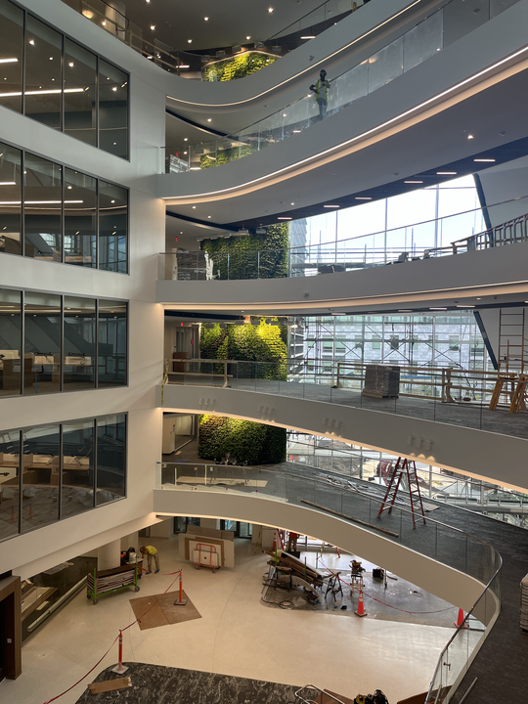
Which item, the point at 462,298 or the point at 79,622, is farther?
the point at 79,622

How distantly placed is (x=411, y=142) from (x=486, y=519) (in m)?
8.74

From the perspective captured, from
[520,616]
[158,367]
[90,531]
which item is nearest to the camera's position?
[520,616]

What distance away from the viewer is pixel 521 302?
40.0ft

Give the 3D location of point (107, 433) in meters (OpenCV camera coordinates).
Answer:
(-4.00, 2.08, 12.59)

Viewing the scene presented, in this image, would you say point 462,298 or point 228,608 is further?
point 228,608

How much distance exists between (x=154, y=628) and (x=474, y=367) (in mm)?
13278

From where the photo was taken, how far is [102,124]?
12164 millimetres

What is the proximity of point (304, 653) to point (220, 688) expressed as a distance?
230cm

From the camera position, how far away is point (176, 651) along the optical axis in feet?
38.1

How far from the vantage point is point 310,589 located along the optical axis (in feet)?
47.0

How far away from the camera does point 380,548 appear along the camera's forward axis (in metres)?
10.7

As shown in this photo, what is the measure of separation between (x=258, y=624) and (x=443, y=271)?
393 inches

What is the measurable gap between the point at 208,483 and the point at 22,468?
5.18m

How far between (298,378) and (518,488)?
704cm

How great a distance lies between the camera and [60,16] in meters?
10.9

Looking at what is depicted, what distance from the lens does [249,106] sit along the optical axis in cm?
1612

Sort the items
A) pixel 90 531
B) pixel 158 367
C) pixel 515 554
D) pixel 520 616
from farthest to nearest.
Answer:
pixel 158 367
pixel 90 531
pixel 515 554
pixel 520 616

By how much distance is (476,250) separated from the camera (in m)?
8.59

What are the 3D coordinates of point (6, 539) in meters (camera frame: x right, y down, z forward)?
(-5.22, 3.80, 10.02)

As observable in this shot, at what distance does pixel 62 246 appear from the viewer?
11.2 m

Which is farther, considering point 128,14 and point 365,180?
point 128,14

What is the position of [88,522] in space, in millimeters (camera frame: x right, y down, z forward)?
(-4193, 4076, 11812)
